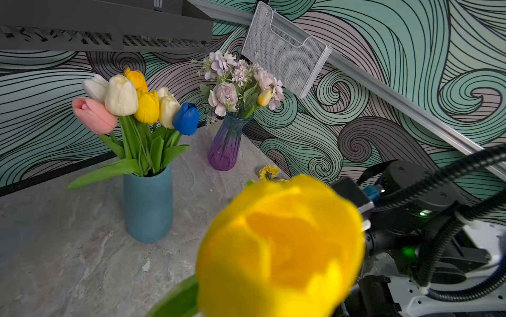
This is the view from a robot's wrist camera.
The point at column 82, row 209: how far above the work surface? Its height is 0.0 inches.
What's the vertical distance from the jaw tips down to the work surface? The tips are 15.2 inches up.
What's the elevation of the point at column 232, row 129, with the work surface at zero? It's 6.5 inches up.
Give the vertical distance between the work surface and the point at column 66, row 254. Its height is 0.0 inches.
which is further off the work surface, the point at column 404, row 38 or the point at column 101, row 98 The point at column 404, row 38 is higher.
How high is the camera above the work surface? It's 19.0 inches up.
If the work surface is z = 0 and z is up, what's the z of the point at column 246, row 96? It's 10.4 inches up.
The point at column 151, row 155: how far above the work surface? Its height is 9.6 inches.
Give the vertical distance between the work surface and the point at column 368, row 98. Its height is 14.2 inches.
